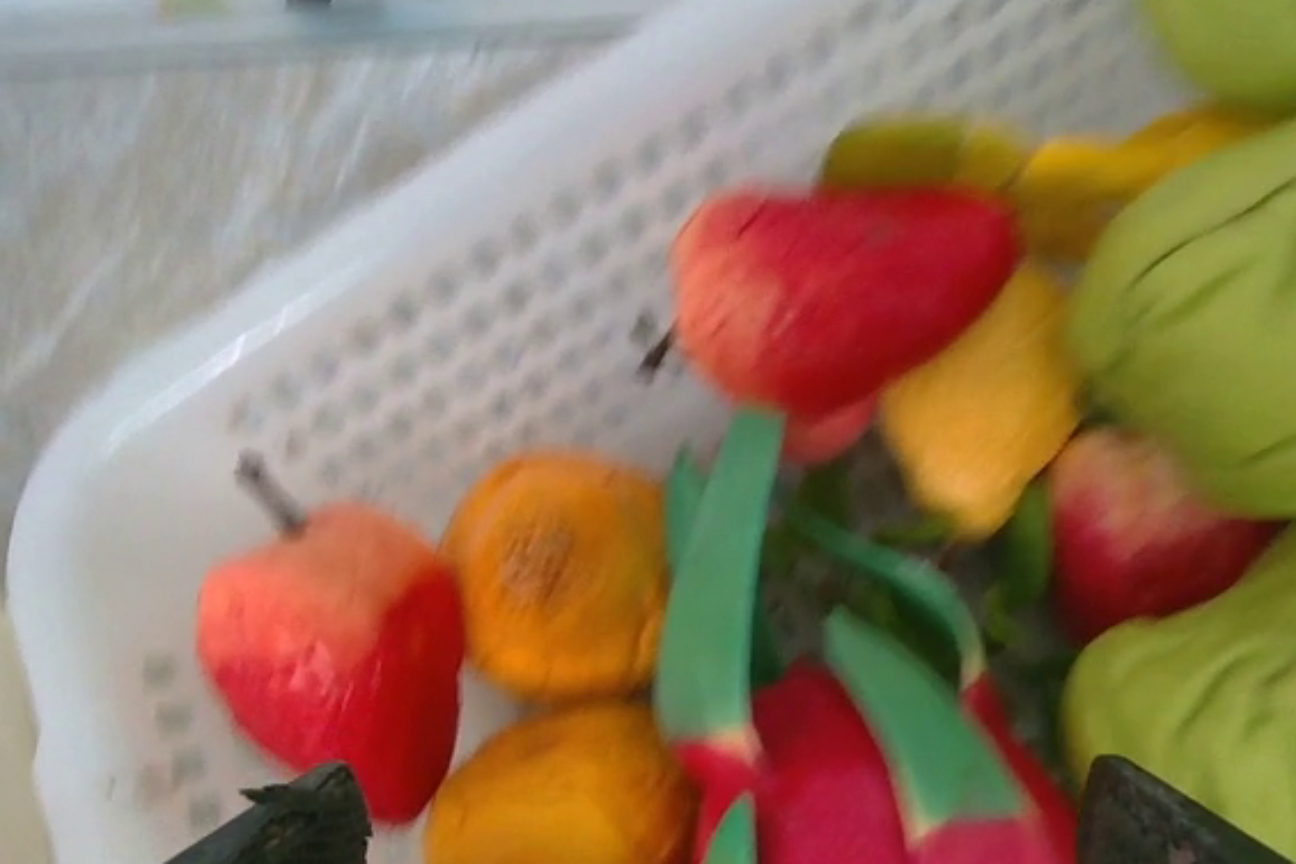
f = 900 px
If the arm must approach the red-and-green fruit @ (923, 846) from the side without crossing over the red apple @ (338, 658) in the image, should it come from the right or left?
Right
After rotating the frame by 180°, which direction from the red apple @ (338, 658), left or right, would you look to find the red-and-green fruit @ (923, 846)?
Left
